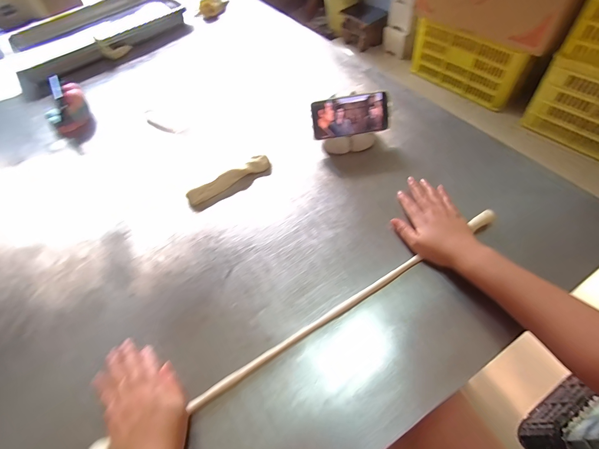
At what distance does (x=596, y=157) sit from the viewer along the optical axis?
147.7 centimetres

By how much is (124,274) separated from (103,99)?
0.65m

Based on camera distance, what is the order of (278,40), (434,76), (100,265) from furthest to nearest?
(434,76)
(278,40)
(100,265)

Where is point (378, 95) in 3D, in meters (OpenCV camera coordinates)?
(0.152, -0.249, 0.590)

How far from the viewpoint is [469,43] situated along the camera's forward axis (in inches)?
62.66

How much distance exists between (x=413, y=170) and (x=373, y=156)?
0.274 feet

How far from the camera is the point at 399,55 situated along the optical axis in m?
2.10

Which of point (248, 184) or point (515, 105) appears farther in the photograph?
point (515, 105)

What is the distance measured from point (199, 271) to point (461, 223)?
1.356ft

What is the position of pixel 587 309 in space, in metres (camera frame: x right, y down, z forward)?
(0.335, 0.099, 0.357)

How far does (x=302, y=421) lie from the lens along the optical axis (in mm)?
366

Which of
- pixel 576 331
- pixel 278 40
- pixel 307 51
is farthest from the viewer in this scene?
pixel 278 40

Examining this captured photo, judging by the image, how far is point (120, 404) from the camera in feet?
1.17

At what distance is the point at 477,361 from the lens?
0.39 meters

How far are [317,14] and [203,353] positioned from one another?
269.6 centimetres

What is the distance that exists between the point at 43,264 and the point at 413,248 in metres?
0.62

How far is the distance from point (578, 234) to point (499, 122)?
55.49 inches

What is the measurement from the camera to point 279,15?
1.07m

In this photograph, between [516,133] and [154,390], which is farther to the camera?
[516,133]

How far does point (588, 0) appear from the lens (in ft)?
4.04

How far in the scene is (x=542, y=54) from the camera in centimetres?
137.3

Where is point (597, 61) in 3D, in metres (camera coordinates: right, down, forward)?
(1.279, -0.703, 1.318)

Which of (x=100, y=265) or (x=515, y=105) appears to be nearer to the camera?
(x=100, y=265)
